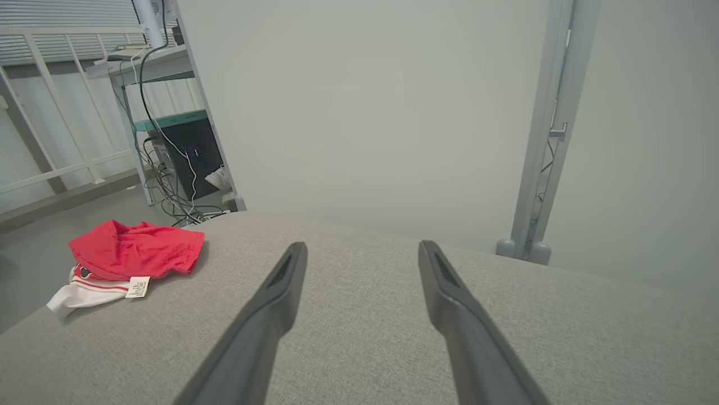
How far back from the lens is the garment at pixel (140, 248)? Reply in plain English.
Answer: 40.8 cm.
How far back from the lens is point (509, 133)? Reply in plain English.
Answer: 54.9 cm.
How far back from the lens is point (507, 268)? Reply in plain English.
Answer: 37.2 cm.
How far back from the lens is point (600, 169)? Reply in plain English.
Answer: 50.5 cm.
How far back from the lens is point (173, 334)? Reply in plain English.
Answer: 31.0 cm.
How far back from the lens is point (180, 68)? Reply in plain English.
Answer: 100.9 cm.
